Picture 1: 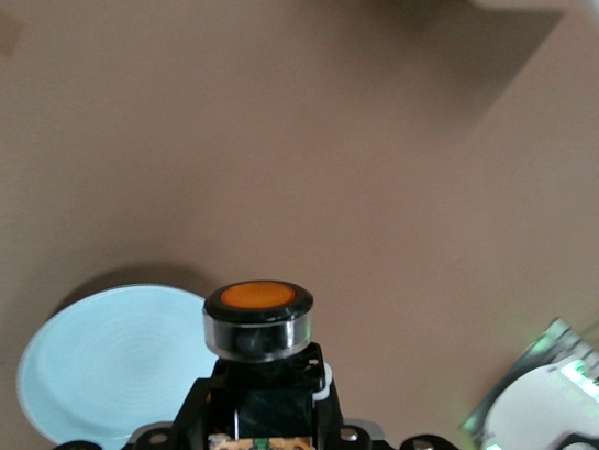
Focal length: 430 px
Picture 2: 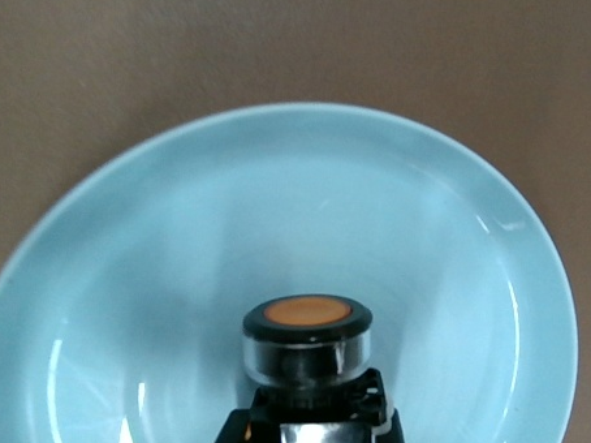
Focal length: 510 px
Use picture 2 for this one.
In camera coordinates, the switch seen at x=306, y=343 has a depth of 5.0 in.
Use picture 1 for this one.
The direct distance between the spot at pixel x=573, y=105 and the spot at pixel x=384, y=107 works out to 8.4 in.
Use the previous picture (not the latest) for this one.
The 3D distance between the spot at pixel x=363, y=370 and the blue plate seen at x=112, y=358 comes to 10.4 in.
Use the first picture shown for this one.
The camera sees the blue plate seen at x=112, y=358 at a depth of 14.4 in.
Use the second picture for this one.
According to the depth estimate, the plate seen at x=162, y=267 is 5.9 in from the camera.
